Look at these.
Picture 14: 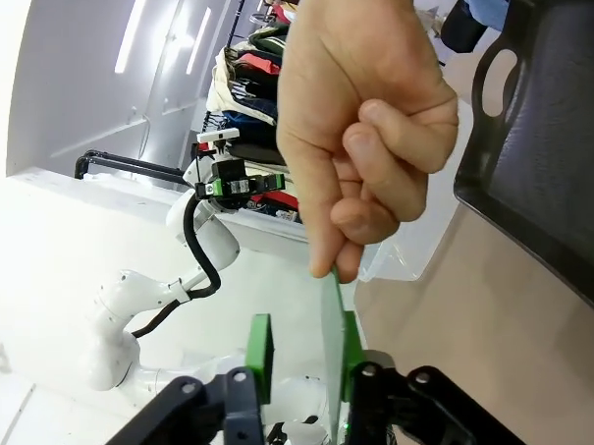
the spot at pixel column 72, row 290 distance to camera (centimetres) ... 186
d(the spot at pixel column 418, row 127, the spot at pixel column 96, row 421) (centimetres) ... 323
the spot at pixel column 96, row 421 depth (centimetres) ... 229
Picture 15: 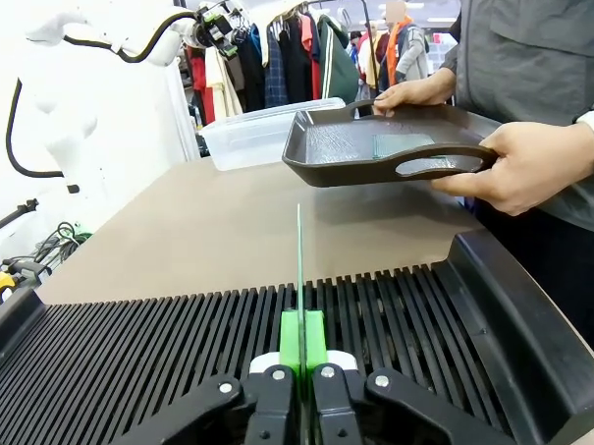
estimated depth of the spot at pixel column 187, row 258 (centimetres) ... 40
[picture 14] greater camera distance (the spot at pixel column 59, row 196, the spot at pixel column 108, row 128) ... spot at pixel column 108, row 128
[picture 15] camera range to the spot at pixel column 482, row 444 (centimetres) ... 7
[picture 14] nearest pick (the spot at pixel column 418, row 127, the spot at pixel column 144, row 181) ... spot at pixel column 418, row 127
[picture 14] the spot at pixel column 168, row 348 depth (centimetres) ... 199
